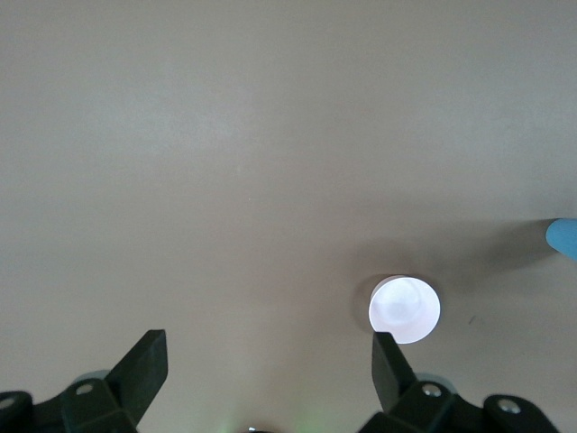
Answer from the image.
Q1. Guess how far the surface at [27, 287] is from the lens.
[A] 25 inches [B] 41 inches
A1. A

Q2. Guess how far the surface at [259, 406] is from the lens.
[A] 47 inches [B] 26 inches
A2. B

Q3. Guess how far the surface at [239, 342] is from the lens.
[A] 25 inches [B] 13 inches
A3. A

